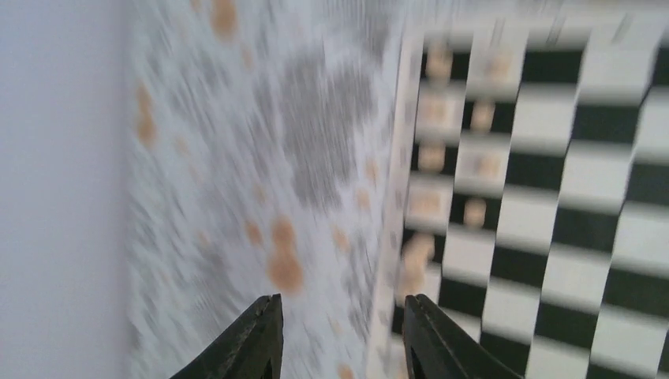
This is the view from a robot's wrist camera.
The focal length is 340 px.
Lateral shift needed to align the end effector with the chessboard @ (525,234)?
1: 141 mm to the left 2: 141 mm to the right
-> 2
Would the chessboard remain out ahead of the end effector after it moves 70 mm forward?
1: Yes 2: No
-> 1
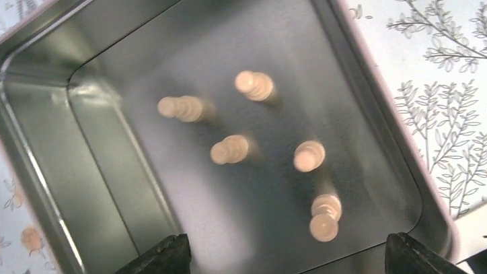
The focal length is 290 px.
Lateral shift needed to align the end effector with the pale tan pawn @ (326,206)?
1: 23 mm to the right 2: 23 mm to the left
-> 1
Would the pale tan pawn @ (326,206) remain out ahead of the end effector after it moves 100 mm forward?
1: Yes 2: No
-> 2
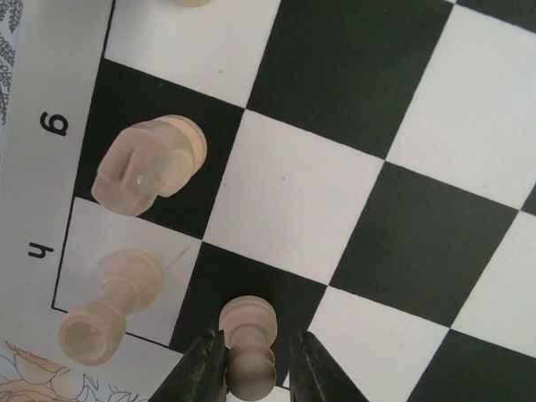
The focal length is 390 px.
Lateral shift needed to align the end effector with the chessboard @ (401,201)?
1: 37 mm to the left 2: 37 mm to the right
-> 2
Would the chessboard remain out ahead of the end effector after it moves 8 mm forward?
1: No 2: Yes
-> 2
